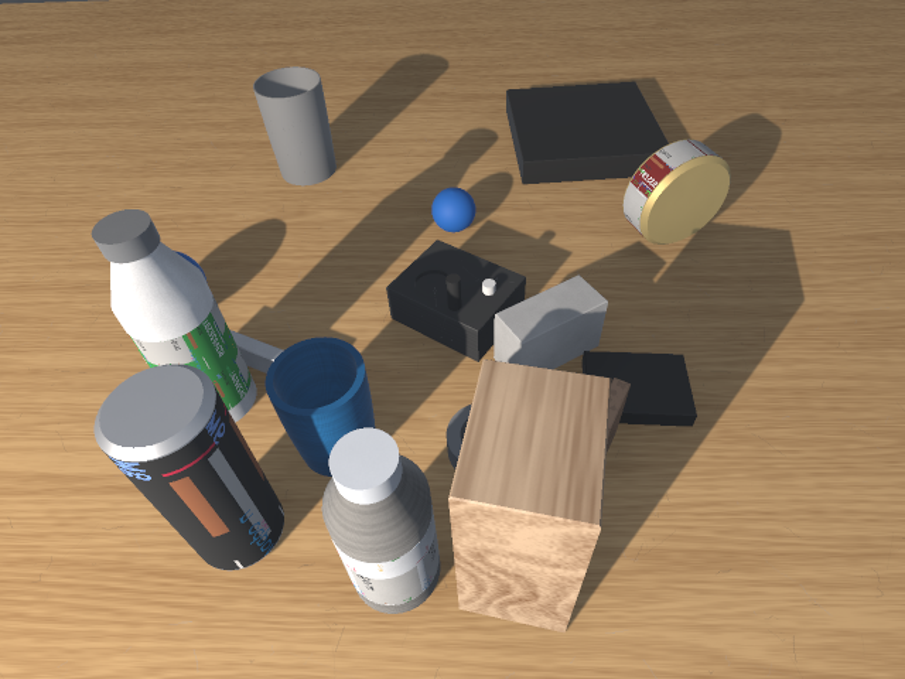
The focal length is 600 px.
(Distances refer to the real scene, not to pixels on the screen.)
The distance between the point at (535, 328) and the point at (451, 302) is 6.5 centimetres.
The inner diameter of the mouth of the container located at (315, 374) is 4.9 centimetres.
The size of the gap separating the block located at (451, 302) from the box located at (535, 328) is 0.8 centimetres.
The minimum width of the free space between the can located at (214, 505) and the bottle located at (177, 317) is 5.4 centimetres.
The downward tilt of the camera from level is 49 deg.
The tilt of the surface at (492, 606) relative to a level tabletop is 90 deg.
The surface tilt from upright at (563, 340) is 0 deg.
